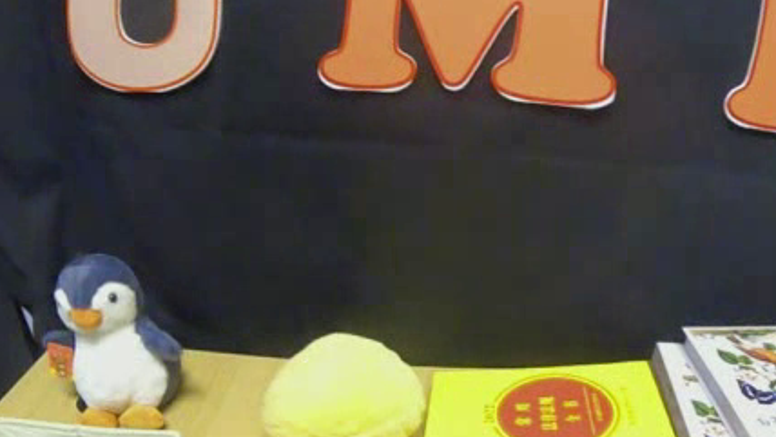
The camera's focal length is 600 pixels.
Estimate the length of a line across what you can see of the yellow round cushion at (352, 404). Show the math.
Physical size ≈ 16.2 cm
Opposite edges: (267, 388), (424, 419)
Apparent size = √((424 - 267)² + (419 - 388)²) = 160 px
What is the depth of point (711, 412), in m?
0.619
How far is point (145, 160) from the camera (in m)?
0.783
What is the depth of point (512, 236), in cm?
79.5
